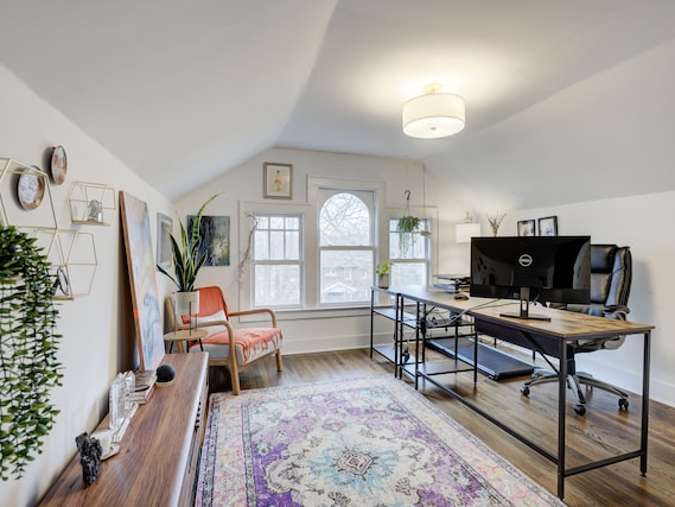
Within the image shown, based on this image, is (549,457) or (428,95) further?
(428,95)

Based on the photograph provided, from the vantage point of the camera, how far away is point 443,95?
7.73 ft

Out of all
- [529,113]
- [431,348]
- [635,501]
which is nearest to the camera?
[635,501]

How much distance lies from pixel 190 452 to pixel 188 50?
1622 mm

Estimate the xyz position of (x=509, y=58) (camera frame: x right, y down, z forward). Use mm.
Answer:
(1043, -1176, 2185)

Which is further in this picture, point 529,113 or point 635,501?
point 529,113

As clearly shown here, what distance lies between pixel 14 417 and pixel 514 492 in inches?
81.4

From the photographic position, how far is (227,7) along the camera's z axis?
1310 millimetres

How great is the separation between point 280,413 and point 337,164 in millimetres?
2893

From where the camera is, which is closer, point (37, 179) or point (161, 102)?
point (37, 179)

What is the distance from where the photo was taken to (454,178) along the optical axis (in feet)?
15.2

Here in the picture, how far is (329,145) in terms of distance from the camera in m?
4.16

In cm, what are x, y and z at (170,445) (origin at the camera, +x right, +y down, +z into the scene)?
(-63, 73, 144)

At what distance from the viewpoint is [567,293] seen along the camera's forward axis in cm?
211

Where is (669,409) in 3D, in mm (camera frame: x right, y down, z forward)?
(2587, 1209, 2757)

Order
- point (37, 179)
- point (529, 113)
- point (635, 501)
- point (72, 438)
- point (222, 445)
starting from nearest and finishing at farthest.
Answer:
1. point (37, 179)
2. point (72, 438)
3. point (635, 501)
4. point (222, 445)
5. point (529, 113)

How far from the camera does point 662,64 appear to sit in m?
2.07

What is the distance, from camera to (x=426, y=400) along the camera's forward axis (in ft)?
9.64

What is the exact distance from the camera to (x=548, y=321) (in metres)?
2.07

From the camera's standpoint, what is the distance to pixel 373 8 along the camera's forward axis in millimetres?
1795

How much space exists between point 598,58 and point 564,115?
2.30ft

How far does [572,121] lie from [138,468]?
3.44 metres

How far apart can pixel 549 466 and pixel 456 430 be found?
58 centimetres
